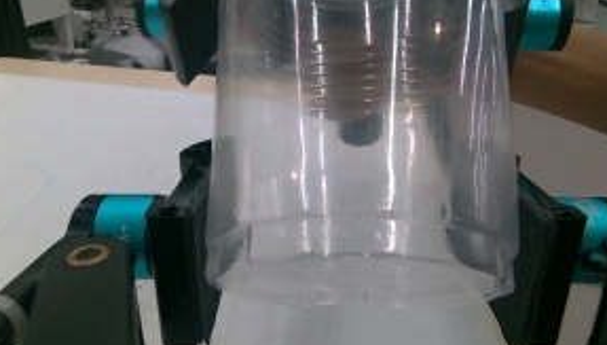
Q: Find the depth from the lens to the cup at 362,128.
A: 7.7 centimetres
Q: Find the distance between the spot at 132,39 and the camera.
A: 199.5 centimetres
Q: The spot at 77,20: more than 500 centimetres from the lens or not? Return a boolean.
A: false
